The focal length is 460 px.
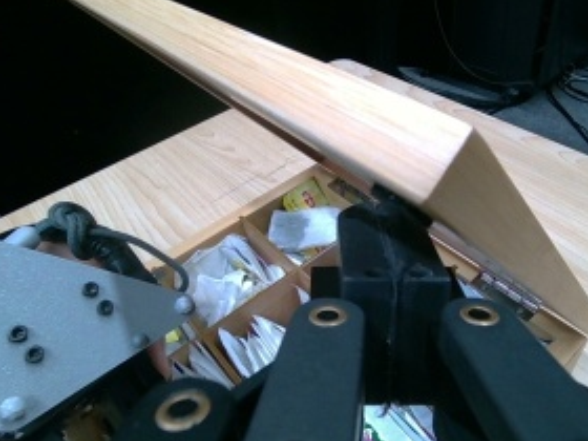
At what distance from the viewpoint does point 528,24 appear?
4.617 feet

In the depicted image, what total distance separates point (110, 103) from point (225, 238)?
2.485 feet

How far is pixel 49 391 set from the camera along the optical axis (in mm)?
134

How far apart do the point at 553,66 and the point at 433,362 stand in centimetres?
185.4

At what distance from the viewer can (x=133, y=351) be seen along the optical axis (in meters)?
0.145

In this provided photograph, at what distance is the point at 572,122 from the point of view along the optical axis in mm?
1503

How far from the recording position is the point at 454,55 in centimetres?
161.2

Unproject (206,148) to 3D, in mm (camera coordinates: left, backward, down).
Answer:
(101, -549, -86)

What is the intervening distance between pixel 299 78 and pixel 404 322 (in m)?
0.046

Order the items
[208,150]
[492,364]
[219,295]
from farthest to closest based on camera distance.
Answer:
[208,150] > [219,295] > [492,364]

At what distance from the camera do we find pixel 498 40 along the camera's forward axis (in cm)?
150.0

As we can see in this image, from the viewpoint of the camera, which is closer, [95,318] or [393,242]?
[393,242]

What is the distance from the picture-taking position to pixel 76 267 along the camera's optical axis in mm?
144

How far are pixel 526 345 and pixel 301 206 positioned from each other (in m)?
0.291

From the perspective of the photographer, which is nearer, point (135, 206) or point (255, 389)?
point (255, 389)

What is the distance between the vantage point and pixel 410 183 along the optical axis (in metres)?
0.061

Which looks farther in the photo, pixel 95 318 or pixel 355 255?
pixel 95 318

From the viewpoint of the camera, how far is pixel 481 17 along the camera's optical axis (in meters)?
1.484

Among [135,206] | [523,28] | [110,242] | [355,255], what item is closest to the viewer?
[355,255]

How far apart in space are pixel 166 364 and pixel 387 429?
0.338 feet

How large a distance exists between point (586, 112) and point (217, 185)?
1.578 m

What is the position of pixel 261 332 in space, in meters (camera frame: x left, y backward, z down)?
(0.018, -0.273, 0.066)

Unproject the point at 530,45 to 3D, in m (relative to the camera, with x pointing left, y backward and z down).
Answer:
(-0.794, -1.444, -0.589)
